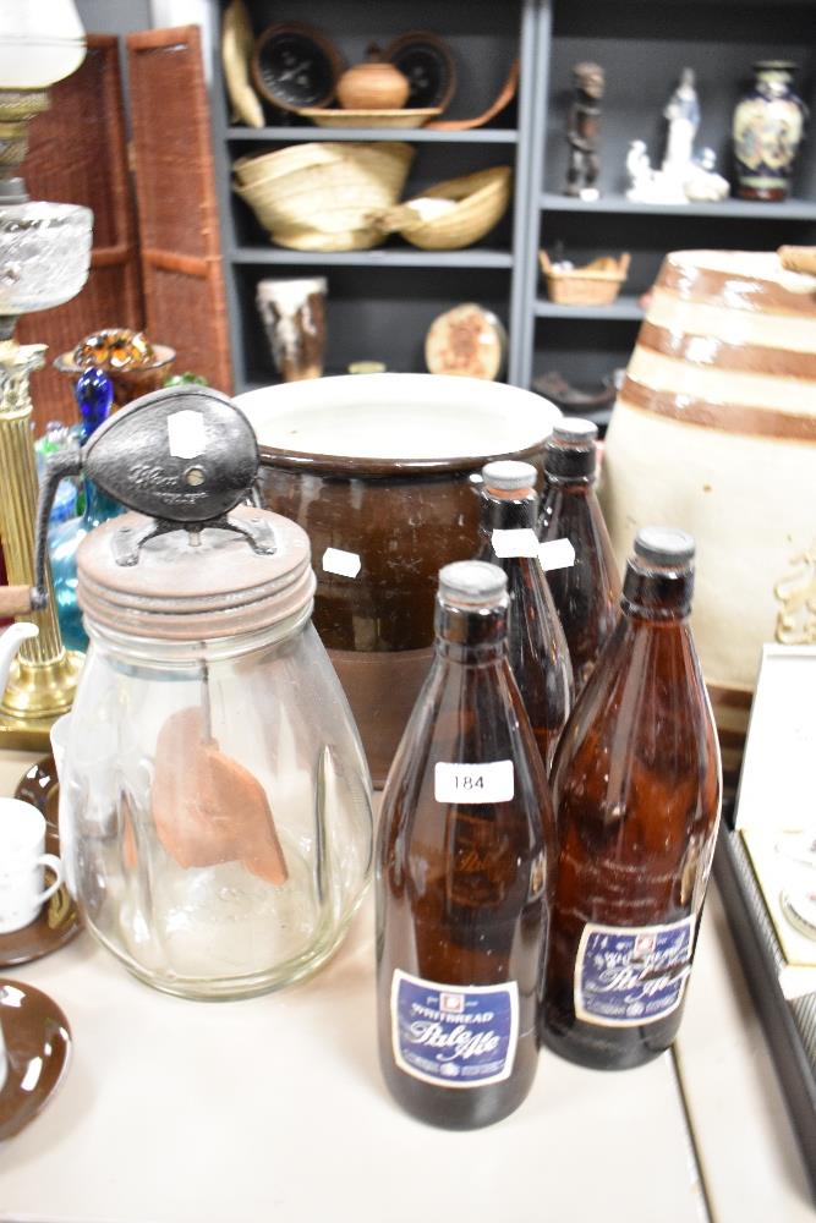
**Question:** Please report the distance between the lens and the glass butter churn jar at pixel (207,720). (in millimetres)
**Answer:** 890

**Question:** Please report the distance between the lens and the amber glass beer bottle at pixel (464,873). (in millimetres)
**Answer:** 805

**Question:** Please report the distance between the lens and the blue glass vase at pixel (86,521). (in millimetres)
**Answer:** 1114

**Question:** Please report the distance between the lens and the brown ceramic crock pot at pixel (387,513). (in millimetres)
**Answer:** 955

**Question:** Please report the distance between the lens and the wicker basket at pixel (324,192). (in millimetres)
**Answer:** 2674

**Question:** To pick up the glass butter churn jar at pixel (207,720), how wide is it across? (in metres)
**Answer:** 0.165

